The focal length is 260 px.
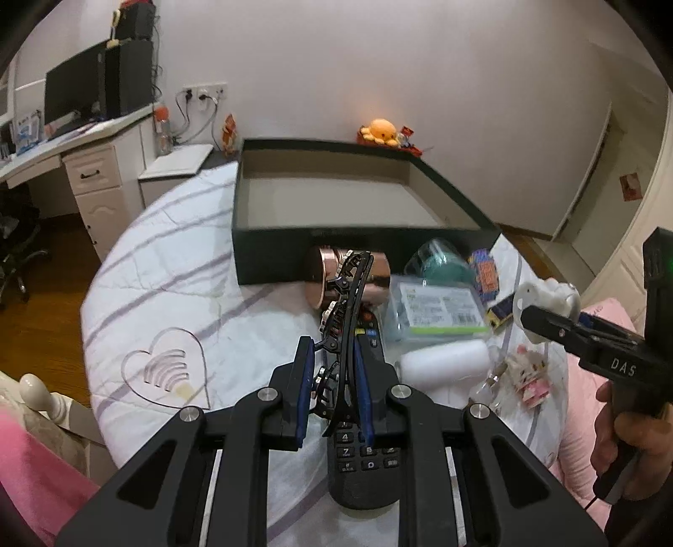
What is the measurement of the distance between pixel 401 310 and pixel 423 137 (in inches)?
63.05

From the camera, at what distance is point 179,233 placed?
0.776 ft

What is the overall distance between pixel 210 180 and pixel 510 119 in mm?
2050

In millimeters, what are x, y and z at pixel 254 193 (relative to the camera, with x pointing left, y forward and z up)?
(98, 314, 109)

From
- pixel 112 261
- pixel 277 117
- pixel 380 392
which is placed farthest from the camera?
pixel 277 117

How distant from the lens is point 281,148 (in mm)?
344

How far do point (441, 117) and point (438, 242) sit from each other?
5.133ft

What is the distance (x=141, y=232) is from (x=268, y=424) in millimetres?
267

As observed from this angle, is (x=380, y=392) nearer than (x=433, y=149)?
Yes

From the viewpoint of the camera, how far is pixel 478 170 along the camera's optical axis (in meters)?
1.61

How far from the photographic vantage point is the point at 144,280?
18.6 centimetres

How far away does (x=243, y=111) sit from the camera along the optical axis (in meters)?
1.11

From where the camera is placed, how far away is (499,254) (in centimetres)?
32.0

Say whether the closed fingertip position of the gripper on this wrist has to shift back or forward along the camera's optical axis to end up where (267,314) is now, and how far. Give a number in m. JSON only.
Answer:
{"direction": "forward", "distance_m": 0.060}

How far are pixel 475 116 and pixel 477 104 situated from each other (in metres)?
0.10

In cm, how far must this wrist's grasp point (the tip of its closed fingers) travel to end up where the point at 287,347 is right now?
5.4

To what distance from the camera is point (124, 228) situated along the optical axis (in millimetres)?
877

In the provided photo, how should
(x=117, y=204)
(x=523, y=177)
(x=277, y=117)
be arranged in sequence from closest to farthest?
(x=117, y=204) → (x=277, y=117) → (x=523, y=177)

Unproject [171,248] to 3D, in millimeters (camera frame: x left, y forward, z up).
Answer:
(156, 219, 29)

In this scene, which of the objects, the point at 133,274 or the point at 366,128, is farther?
the point at 366,128

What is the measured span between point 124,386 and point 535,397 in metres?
0.32

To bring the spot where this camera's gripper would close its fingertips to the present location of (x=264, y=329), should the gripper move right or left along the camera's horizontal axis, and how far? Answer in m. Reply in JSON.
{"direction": "left", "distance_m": 0.047}

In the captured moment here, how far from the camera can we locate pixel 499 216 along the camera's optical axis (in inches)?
77.40

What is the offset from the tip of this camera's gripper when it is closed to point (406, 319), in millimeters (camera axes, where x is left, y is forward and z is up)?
(-53, 43, 6)

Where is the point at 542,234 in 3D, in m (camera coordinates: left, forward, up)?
(-2.486, 2.254, 0.505)

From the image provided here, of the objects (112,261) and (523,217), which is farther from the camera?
(523,217)

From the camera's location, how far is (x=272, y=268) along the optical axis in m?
0.20
